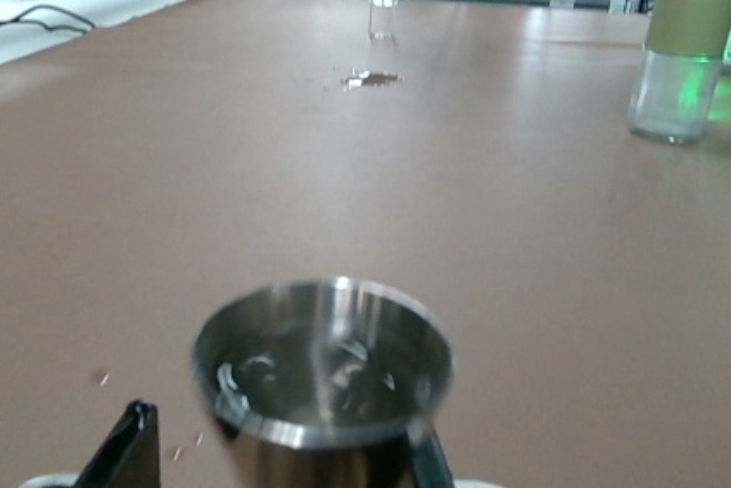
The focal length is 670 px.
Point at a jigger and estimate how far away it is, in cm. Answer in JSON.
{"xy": [322, 376], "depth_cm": 16.1}
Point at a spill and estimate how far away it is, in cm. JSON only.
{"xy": [360, 80], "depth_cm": 86.8}
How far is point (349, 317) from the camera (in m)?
0.167
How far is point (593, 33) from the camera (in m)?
1.340
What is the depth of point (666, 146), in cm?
64.5
